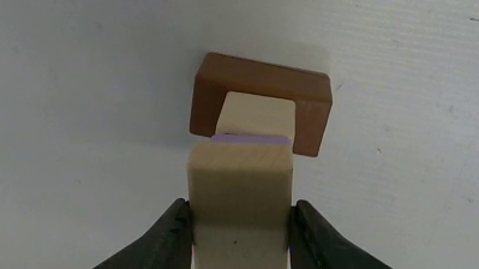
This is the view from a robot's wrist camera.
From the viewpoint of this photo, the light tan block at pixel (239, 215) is one hundred forty-one millimetres away.
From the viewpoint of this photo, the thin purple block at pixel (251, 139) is one hundred forty-eight millimetres away.
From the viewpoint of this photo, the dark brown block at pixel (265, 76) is two hundred twelve millimetres away.
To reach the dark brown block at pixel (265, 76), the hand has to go right.
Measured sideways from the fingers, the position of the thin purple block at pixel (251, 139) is three millimetres right.
